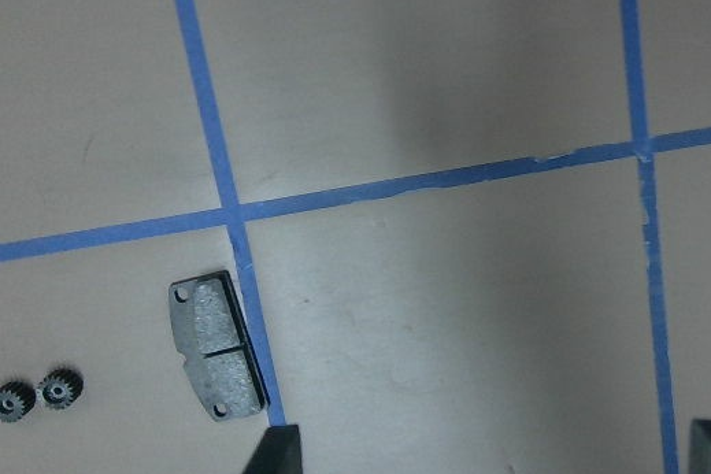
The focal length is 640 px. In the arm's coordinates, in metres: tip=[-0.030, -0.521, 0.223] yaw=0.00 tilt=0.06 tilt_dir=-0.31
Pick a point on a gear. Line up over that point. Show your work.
Gear: pixel (17, 396)
Spot straight below the gripper: (444, 256)
Error right in the picture ≈ -0.252 m
Error up in the picture ≈ -0.073 m
Picture right, in the arm's axes = (cos(yaw), sin(yaw)) = (cos(0.00), sin(0.00)) = (1.000, 0.000)
Picture up, in the arm's axes = (-sin(yaw), cos(yaw)) = (0.000, 1.000)
Move = error right * picture right + error up * picture up = -0.252 * (1.000, 0.000) + (-0.073) * (0.000, 1.000) = (-0.252, -0.073) m
New position = tip + move = (-0.030, -0.521) + (-0.252, -0.073) = (-0.282, -0.594) m
Distance to move = sqrt((-0.252)^2 + (-0.073)^2) = 0.262 m
Already lined up (within 0.02 m)? 0.262 >= 0.02, so no
